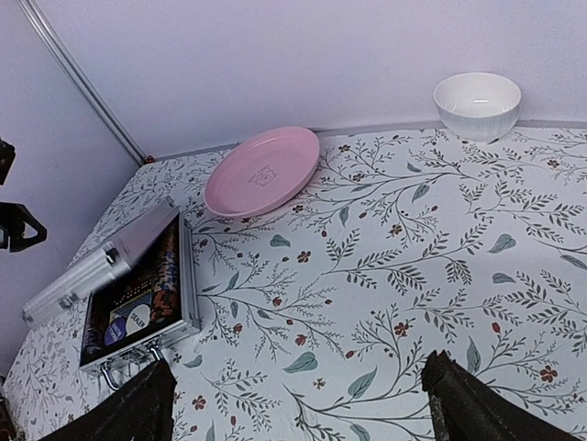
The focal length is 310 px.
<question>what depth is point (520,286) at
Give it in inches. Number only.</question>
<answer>8.9</answer>
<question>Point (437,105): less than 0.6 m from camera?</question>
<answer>yes</answer>
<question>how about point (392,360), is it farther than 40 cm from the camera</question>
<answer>no</answer>
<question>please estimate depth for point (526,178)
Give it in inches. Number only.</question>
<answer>11.5</answer>
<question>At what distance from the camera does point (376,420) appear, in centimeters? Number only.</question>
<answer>20.9</answer>
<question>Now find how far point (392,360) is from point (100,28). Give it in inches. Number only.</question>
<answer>30.7</answer>
